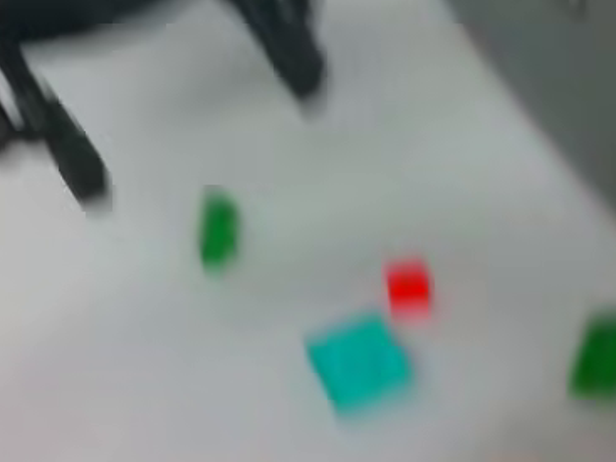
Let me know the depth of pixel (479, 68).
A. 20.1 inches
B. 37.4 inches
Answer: A
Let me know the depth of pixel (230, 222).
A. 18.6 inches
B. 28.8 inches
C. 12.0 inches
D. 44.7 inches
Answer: A
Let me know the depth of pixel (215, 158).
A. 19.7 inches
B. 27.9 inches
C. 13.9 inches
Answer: A
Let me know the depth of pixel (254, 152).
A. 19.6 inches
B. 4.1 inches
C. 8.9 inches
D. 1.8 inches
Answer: A
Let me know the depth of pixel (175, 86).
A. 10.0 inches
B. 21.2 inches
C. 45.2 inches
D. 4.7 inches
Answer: B
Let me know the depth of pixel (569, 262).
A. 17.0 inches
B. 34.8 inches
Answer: A
